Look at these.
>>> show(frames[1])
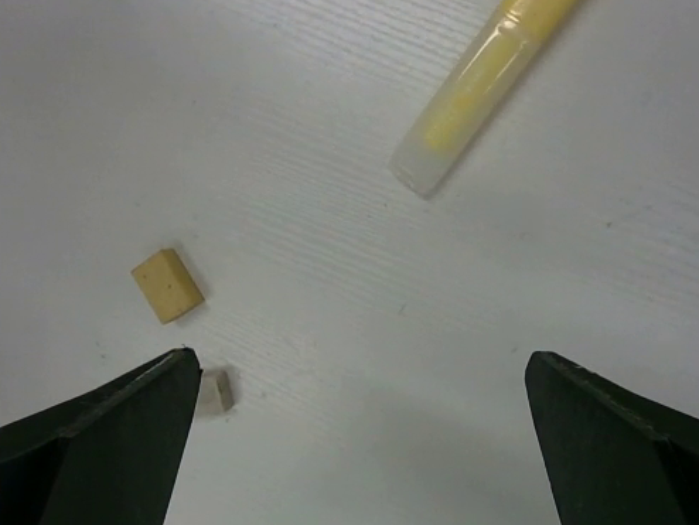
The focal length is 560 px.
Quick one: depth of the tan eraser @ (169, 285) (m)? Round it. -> 0.28 metres
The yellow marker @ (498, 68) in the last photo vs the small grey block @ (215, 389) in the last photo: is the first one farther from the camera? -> no
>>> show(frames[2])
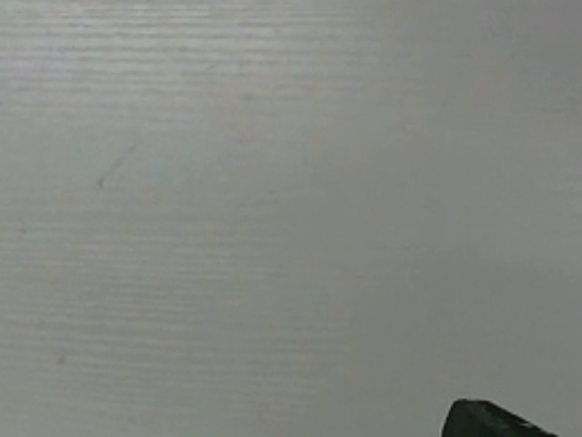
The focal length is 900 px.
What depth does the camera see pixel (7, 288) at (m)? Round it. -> 0.34 metres
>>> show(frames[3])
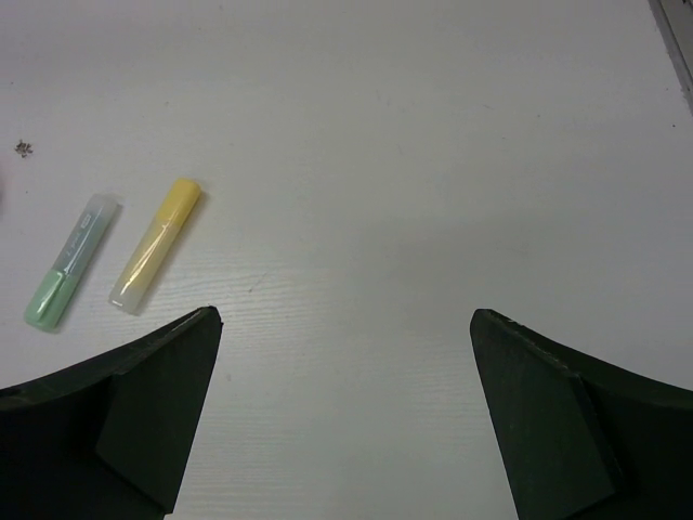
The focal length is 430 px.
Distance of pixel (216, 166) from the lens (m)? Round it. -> 0.38 metres
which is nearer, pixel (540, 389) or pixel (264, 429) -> pixel (540, 389)
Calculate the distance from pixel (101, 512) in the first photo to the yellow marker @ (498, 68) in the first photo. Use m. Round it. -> 0.21 metres
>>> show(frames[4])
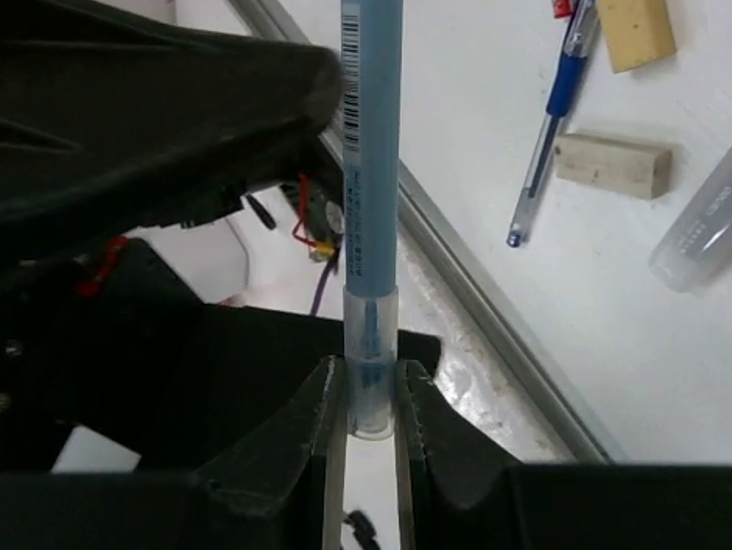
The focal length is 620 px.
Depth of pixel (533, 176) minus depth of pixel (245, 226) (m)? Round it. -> -0.43 metres
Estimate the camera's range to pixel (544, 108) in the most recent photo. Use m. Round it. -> 0.30 metres
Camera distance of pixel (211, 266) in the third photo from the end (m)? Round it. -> 0.32 metres
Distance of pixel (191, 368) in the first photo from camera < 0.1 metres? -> no
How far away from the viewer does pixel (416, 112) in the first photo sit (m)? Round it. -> 0.25 metres
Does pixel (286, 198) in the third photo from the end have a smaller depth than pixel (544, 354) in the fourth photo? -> yes
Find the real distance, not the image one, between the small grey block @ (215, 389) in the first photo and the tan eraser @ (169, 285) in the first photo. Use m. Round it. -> 0.06 metres
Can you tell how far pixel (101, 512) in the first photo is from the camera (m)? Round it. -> 0.10 metres
